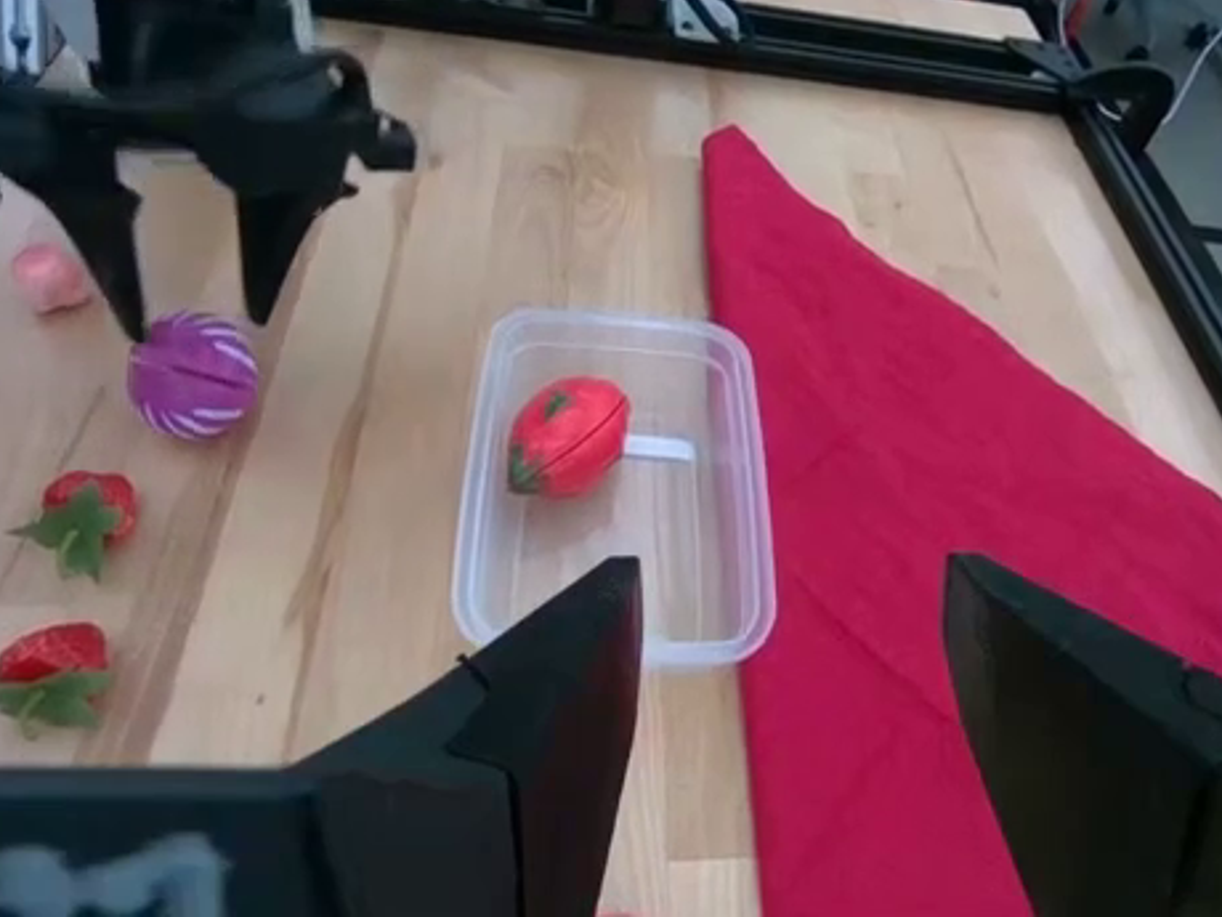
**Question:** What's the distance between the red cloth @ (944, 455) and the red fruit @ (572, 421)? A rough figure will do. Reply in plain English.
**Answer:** That's roughly 20 cm.

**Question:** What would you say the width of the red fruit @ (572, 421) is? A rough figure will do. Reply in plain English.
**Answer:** Something like 5 cm.

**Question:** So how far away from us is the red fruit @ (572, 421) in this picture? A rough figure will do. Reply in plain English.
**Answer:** It's 37 cm away.

